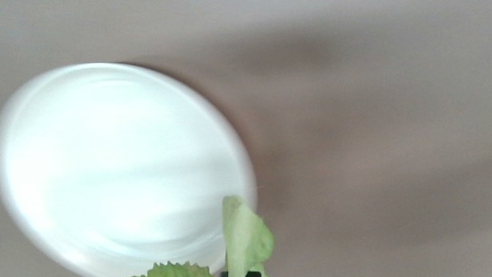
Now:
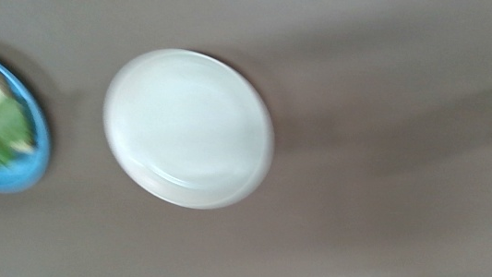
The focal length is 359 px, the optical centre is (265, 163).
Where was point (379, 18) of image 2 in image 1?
[422, 26]
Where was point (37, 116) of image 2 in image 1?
out of view
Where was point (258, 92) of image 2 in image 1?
[233, 130]
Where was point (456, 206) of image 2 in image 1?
out of view
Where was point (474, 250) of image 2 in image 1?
out of view
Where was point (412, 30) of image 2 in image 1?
[468, 46]
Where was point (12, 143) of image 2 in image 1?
out of view
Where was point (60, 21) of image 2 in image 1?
out of view
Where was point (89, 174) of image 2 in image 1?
out of view
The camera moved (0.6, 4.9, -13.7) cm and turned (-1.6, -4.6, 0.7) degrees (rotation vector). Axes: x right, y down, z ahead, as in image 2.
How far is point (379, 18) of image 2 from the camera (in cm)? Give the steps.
Same point in image 1: (422, 26)
Lens distortion: small
Without the rotation = (422, 26) rotated by (1.6, 4.6, -0.7) degrees = (458, 6)
Shift in x = 458 - 379 = 79 px
Pixels from centre = 458 - 265 = 193 px
Depth = (focal length × move right - pixels from centre × move ahead) / shift = (359 × 0.6 - 193 × (-13.7)) / 79 = (215.4 - (-2644.1)) / 79 = 2859.5 / 79 = 36.2 cm
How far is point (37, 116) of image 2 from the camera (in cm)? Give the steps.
Same point in image 1: out of view, so can't triangulate
Estimated depth ≈ 44.9 cm
